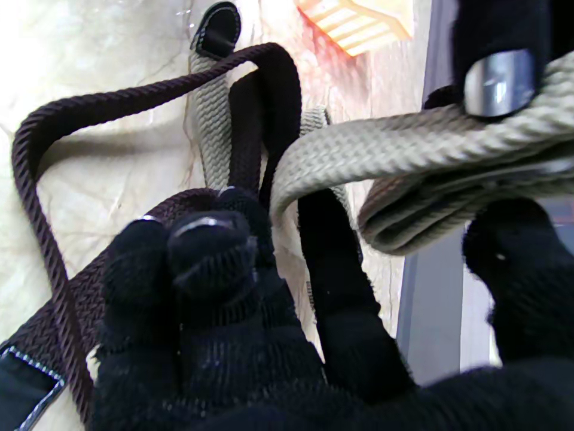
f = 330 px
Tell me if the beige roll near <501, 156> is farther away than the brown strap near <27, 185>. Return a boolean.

false

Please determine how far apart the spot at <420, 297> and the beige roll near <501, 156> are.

~40.5 cm

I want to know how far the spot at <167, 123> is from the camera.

~21.3 cm

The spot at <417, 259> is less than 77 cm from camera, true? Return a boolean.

true

